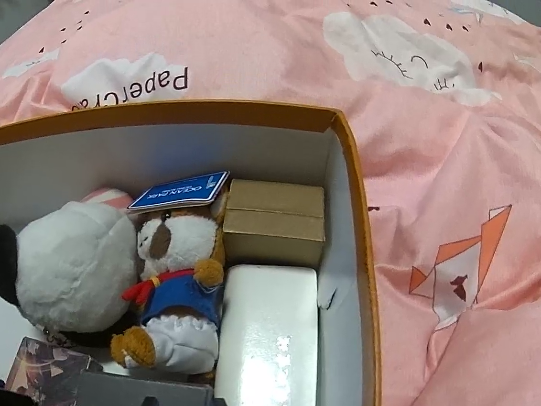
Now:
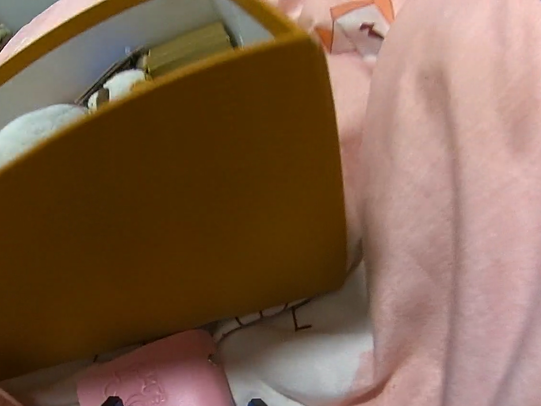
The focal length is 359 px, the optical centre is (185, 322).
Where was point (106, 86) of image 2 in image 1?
[169, 223]
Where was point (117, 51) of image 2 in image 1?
[198, 157]
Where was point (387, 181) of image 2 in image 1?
out of view
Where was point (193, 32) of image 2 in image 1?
[289, 188]
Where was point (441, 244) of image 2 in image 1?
out of view
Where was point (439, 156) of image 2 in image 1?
out of view
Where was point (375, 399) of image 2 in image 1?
out of view
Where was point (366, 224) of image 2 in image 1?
out of view
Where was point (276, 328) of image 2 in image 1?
out of view
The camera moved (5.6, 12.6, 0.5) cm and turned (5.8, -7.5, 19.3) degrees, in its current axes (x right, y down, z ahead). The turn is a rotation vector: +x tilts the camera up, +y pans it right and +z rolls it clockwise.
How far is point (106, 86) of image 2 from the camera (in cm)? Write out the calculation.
In image 1: (169, 223)
Lens distortion: too large to triangulate
Estimated depth ~ 20.0 cm
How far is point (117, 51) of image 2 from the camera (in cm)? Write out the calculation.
In image 1: (198, 157)
Lens distortion: too large to triangulate
Estimated depth ~ 21.1 cm
